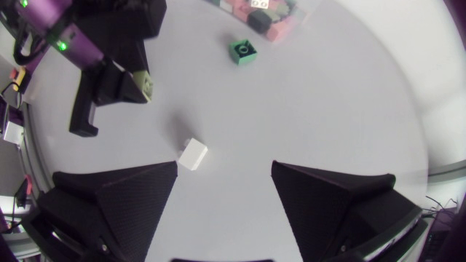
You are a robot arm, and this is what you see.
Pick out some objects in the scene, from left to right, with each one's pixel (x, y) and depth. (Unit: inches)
1. green toy brick: [143, 79], 7.3 in
2. white toy brick: [194, 152], 7.0 in
3. green toy brick: [242, 52], 8.9 in
4. pink toy brick: [242, 12], 9.8 in
5. black toy brick: [258, 20], 9.2 in
6. green toy brick: [274, 17], 9.3 in
7. pink toy brick: [277, 31], 9.1 in
8. green toy brick: [282, 9], 9.7 in
9. pink toy brick: [292, 22], 9.4 in

